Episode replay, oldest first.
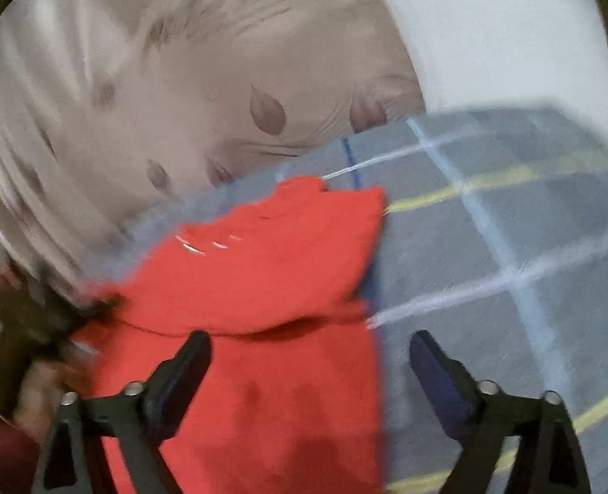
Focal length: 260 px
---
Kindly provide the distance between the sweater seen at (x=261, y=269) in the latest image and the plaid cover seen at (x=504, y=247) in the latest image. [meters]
Around 0.203 m, point to point.
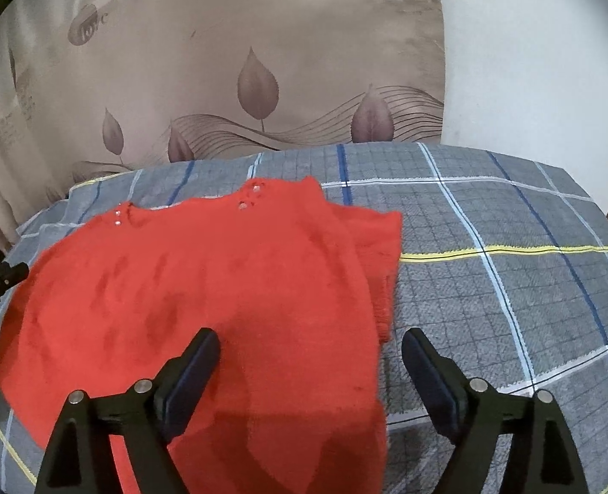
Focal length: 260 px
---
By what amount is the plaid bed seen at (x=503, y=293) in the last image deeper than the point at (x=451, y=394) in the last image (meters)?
Depth difference is 0.083 m.
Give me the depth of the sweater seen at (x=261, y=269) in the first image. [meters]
About 0.234 m from the camera.
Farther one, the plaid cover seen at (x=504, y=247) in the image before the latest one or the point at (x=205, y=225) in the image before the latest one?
I'd go with the point at (x=205, y=225) in the image before the latest one.
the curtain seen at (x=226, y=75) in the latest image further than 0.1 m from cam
Yes
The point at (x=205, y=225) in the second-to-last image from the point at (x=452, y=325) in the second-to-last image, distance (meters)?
Around 0.351 m, point to point.
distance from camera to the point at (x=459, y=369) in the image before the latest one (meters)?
The camera is 0.072 m from the point at (x=459, y=369) in the image before the latest one.
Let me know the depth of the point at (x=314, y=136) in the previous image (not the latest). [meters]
About 0.398 m.
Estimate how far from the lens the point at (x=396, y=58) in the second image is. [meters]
Its depth is about 0.237 m.
